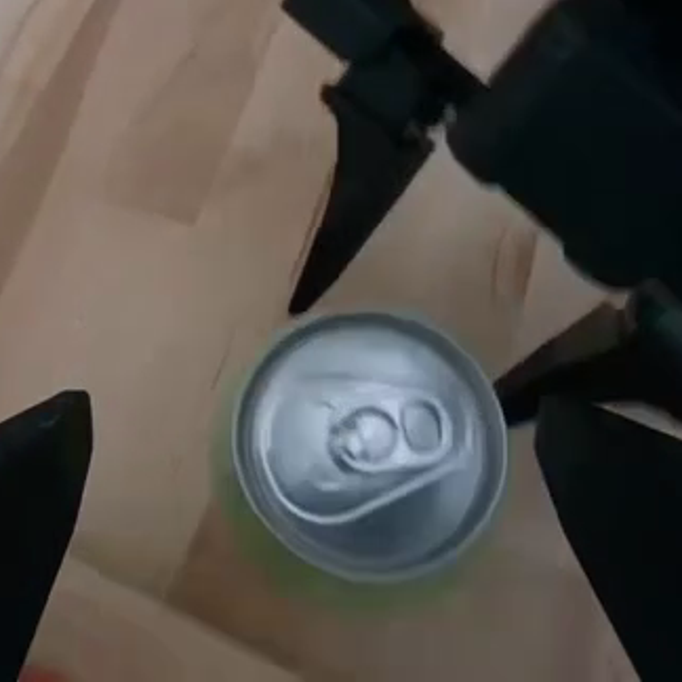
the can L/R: Right.
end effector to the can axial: 1.6 centimetres.
